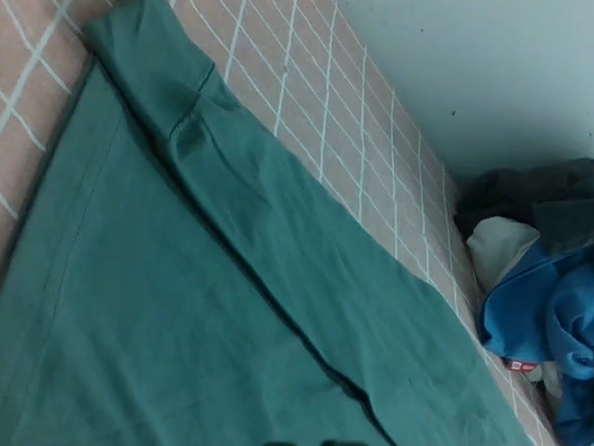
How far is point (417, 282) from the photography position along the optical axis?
62.7 centimetres

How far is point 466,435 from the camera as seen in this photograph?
0.56 metres

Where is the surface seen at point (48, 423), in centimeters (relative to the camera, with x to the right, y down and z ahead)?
(-7.7, 6.2, 27.7)

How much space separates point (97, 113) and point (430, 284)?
36.6 centimetres

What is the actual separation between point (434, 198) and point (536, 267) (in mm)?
111

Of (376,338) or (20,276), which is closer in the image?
(20,276)

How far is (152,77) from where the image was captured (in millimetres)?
410

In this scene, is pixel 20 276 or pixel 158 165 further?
pixel 158 165

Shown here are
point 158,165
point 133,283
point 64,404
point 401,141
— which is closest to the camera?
point 64,404

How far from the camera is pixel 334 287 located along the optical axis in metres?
0.50

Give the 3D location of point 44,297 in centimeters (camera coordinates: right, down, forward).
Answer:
(-8.3, 2.5, 29.9)

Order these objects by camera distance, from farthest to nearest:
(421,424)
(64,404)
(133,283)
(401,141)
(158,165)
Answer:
(401,141) > (421,424) > (158,165) > (133,283) > (64,404)

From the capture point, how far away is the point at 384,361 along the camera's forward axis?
1.668ft

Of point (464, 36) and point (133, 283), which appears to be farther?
point (464, 36)

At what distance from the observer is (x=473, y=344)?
0.65m

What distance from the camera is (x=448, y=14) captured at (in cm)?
79.2

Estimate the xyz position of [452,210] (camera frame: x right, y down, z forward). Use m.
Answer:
(0.144, -0.011, 0.840)

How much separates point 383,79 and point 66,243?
53.3 centimetres

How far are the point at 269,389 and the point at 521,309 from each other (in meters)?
0.40

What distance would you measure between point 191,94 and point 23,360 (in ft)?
0.62

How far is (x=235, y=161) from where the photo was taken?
45.3cm

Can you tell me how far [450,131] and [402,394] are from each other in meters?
0.41

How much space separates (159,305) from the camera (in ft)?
1.17
